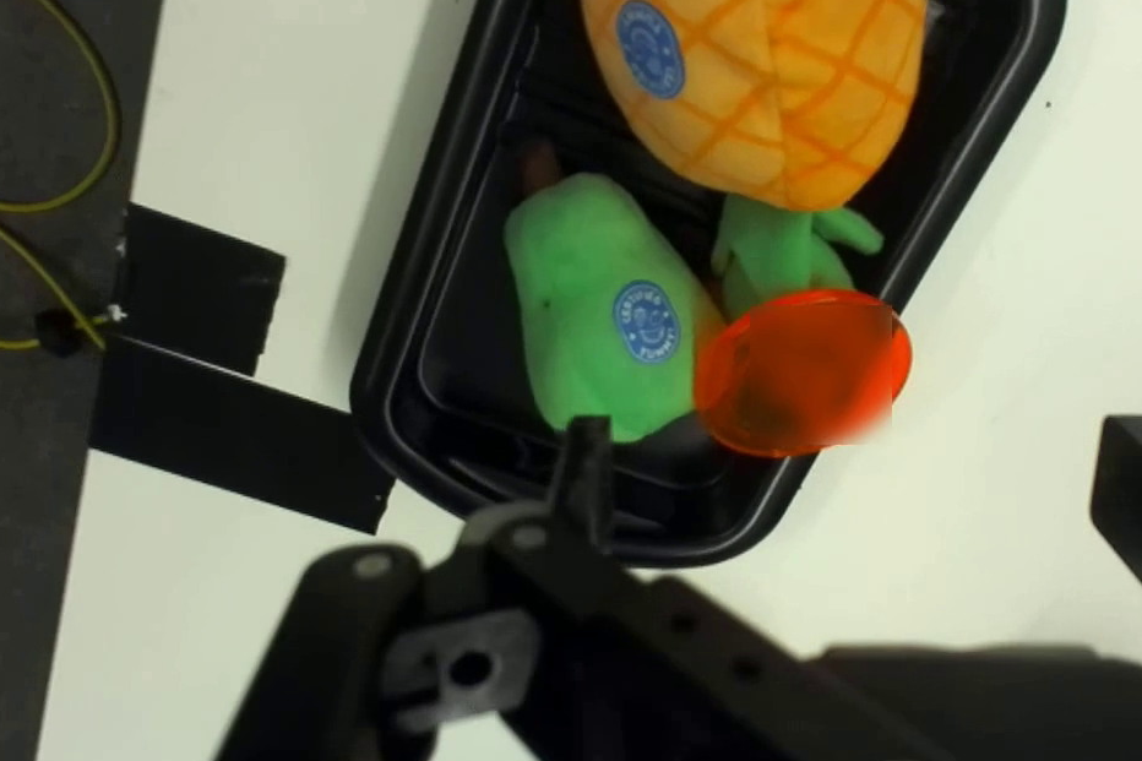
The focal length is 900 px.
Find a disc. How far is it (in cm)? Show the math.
Position in the image: (794, 378)
Opposite edges: (693, 395), (912, 351)
Span in pixels = sqrt((912 - 693)^2 + (395 - 351)^2) = 223 px
Physical span: about 7.0 cm
Distance from the camera = focal length * physical span / span in pixels = 900 * 7.0 / 223 = 28.3 cm
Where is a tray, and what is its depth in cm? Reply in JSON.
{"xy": [1031, 34], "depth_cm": 25.2}
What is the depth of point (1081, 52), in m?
0.282
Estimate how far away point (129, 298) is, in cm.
30.1
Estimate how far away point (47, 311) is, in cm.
111.2
